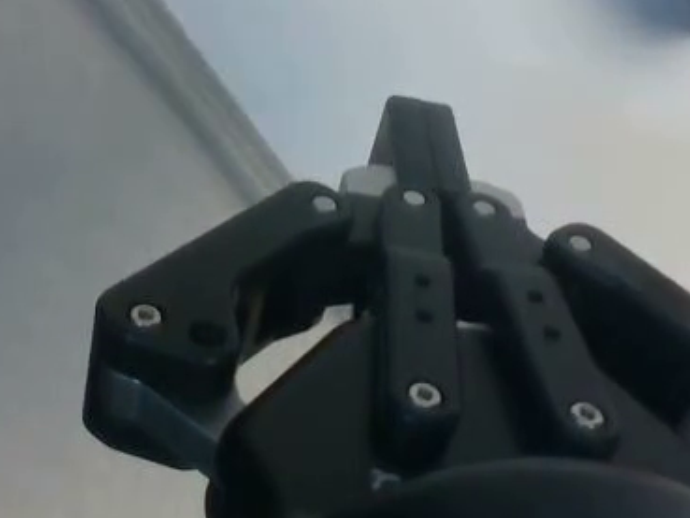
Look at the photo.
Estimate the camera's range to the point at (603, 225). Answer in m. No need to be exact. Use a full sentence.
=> From the lens, the point at (603, 225) is about 0.38 meters away.
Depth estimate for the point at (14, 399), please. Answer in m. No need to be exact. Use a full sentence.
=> The distance between the lens and the point at (14, 399) is 0.44 meters.
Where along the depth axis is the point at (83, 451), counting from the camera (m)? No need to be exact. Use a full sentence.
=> The point at (83, 451) appears at a camera distance of 0.46 meters.
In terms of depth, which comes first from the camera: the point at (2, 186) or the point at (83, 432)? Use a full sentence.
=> Out of the point at (2, 186) and the point at (83, 432), closest to the camera is the point at (2, 186).
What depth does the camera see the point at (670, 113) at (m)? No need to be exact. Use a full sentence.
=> Measured from the camera, the point at (670, 113) is 0.35 meters away.
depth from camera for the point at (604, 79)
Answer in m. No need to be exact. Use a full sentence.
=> The depth of the point at (604, 79) is 0.34 meters.
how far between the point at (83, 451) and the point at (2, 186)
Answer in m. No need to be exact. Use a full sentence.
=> The distance separating the point at (83, 451) and the point at (2, 186) is roughly 0.14 meters.
